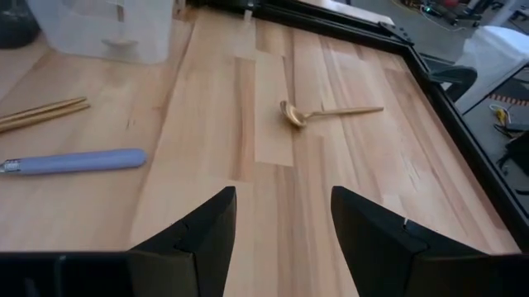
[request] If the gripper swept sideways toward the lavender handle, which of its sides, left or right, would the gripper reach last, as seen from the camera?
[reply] left
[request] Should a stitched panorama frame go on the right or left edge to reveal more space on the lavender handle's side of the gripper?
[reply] left
